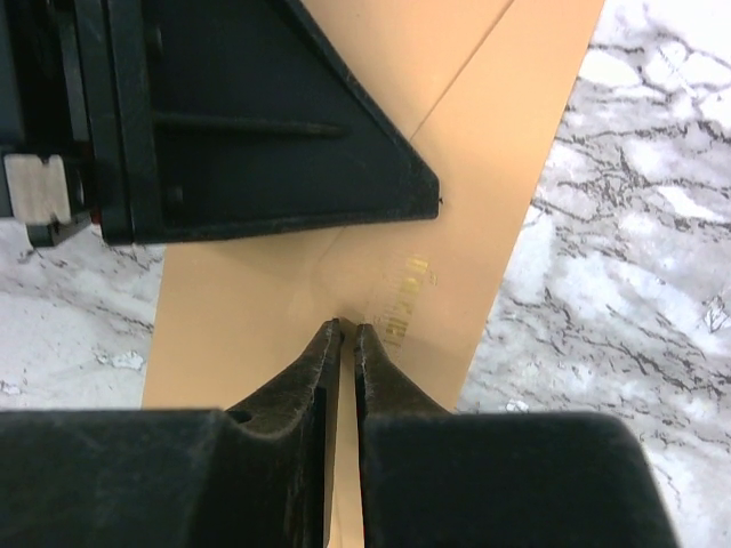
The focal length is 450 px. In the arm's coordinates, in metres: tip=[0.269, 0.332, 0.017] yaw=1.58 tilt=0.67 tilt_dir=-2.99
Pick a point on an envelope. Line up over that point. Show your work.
Envelope: pixel (473, 77)
Going straight down, the gripper lands at: (352, 332)
Gap right in the image ≈ 0.038 m
Gap up in the image ≈ 0.080 m
Image right, in the arm's axes = (cos(yaw), sin(yaw)) = (cos(1.58), sin(1.58)) = (-0.009, 1.000)
Image up, in the arm's axes = (-sin(yaw), cos(yaw)) = (-1.000, -0.009)
Move = gap right × image right + gap up × image up = 0.038 × (-0.009, 1.000) + 0.080 × (-1.000, -0.009) = (-0.080, 0.037) m
Target = tip + move = (0.269, 0.332) + (-0.080, 0.037) = (0.189, 0.369) m
Distance to move = √((-0.080)² + 0.037²) = 0.088 m
Lined up to begin with (within 0.02 m)? 0.088 ≥ 0.02, so no
